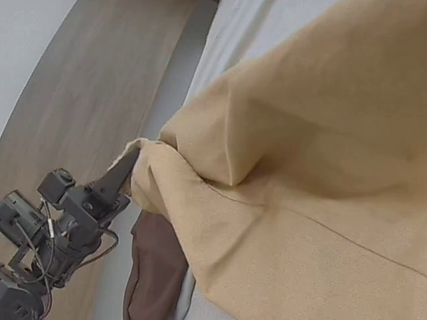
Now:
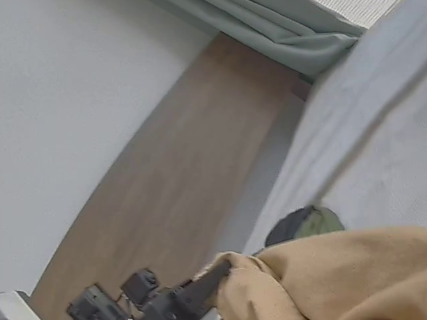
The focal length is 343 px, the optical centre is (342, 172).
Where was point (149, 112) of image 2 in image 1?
[55, 33]
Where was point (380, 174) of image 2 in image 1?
[273, 42]
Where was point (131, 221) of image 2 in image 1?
[49, 145]
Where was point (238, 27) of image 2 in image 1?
out of view
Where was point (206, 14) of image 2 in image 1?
out of view
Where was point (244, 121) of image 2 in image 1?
[155, 28]
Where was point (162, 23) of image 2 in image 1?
out of view
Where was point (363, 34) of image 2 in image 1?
out of view
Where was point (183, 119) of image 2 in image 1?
[91, 33]
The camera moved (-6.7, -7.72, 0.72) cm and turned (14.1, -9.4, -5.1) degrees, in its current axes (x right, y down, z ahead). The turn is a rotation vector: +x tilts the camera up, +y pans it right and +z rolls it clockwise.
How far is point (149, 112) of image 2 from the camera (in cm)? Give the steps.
Same point in image 1: (55, 33)
Lens distortion: too large to triangulate
Depth by eye ≈ 110.7 cm
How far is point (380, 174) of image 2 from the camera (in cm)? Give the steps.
Same point in image 1: (273, 42)
Lens distortion: too large to triangulate
Depth by eye ≈ 53.7 cm
